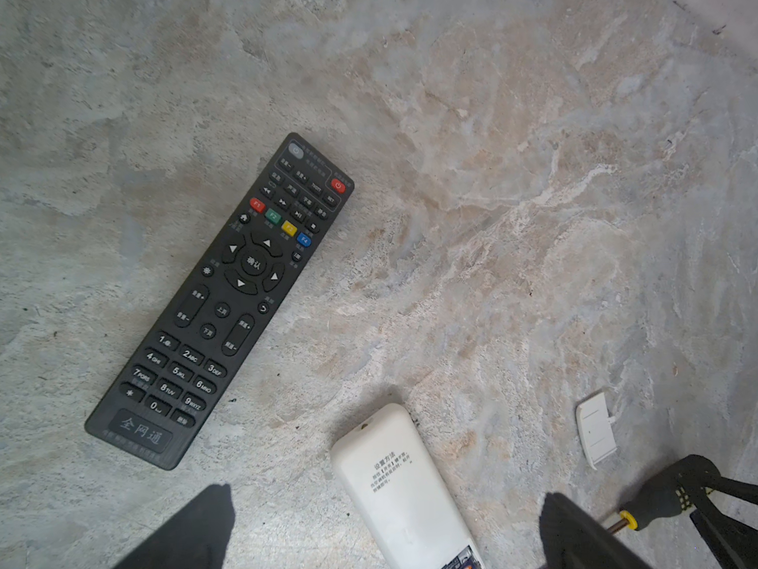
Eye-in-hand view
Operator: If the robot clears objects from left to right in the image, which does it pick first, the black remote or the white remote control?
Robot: the black remote
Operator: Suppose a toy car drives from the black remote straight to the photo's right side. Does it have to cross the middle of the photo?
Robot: yes
